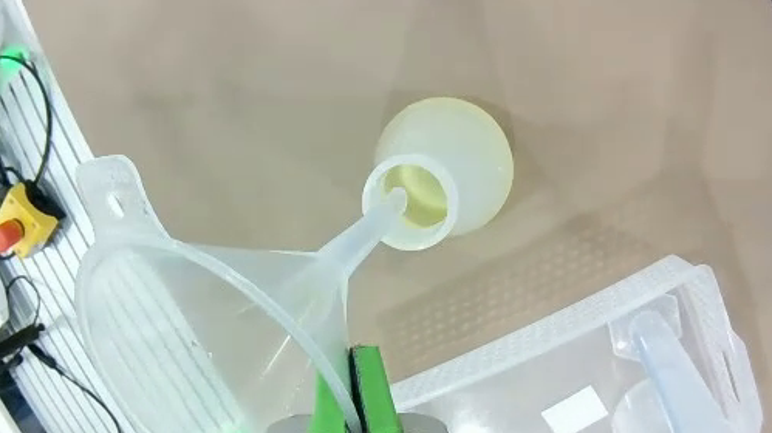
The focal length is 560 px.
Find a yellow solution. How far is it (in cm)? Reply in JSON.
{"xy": [426, 194], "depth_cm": 27.5}
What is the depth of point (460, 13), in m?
0.392
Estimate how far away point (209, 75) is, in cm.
46.5
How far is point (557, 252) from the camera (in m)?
0.415
